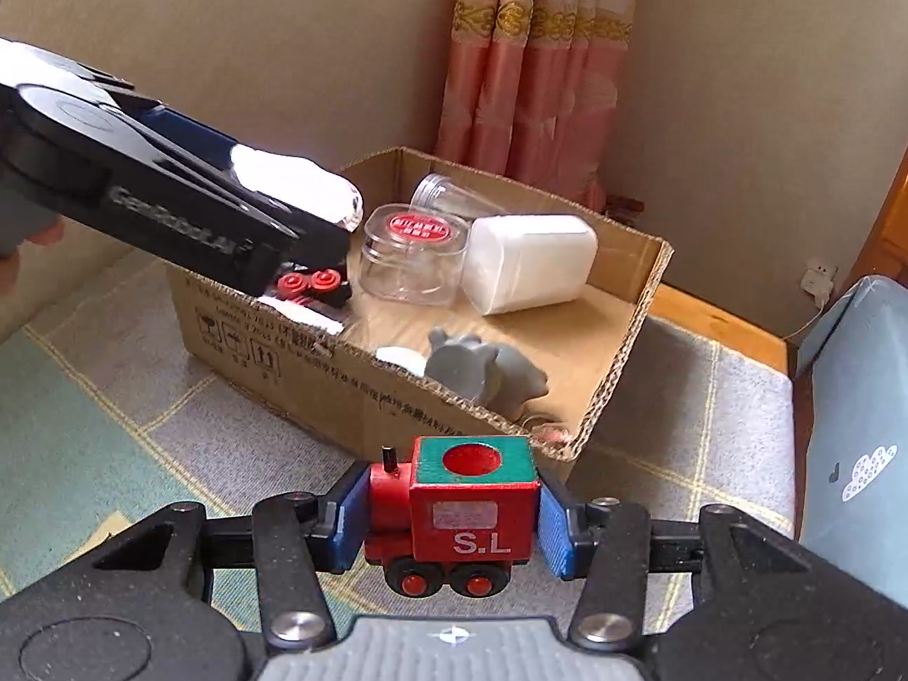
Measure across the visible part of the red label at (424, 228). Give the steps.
Real size ≈ 4.5 cm
Endpoints: (388, 223), (451, 232)
Size in the image = √((451 - 388)² + (232 - 223)²) = 64 px
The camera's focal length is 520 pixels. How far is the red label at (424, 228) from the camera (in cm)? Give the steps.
Depth = focal length · real size / size in the image = 520 · 4.5 / 64 = 36.6 cm
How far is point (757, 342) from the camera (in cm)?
41.7
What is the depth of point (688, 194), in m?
1.237
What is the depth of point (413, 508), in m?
0.114
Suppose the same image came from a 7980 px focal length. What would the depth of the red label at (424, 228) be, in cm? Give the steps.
Depth = focal length · real size / size in the image = 7980 · 4.5 / 64 = 561.1 cm
